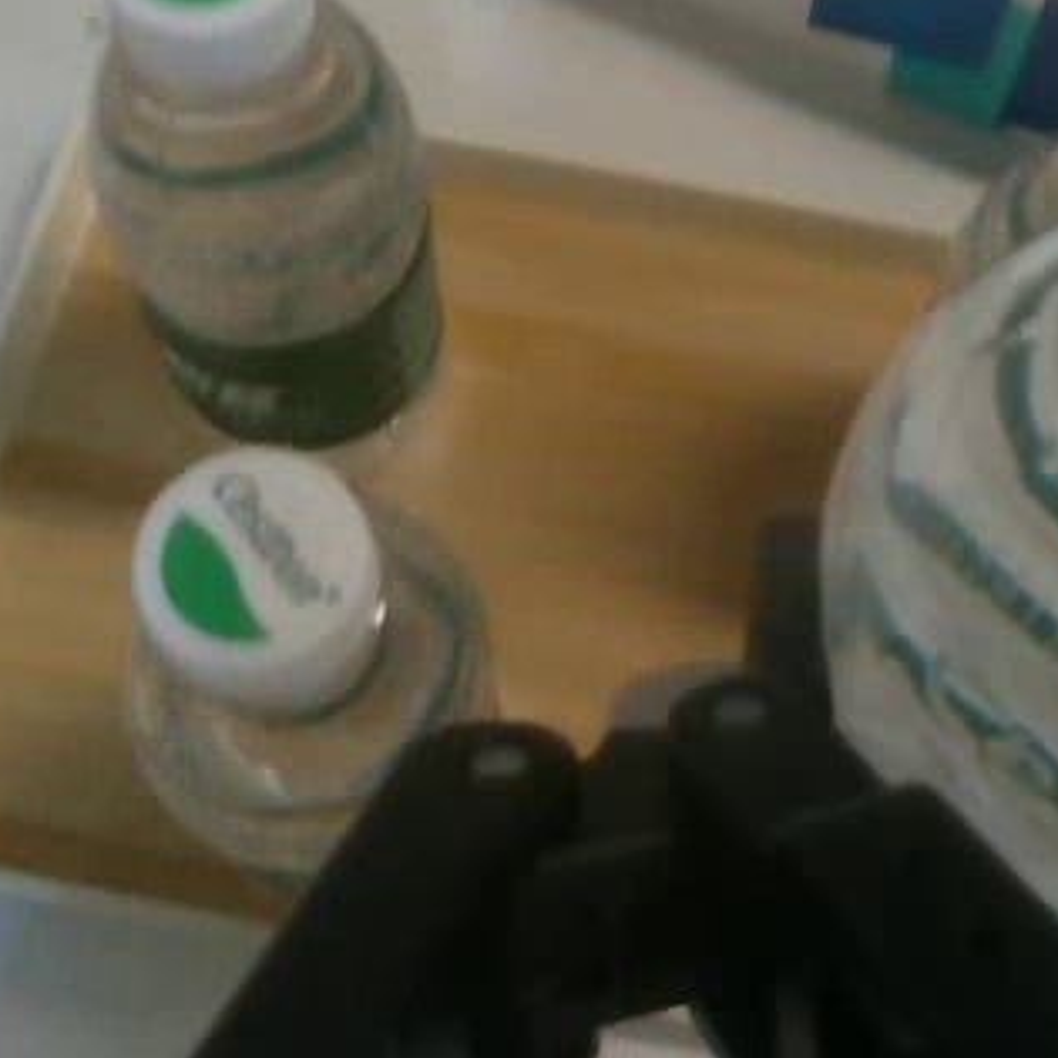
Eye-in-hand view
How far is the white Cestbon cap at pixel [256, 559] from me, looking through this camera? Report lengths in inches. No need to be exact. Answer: 11
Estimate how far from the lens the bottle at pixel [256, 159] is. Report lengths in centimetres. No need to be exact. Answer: 34
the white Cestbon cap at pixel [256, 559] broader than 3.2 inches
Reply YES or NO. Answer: NO
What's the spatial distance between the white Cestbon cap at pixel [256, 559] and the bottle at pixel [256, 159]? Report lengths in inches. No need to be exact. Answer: 4
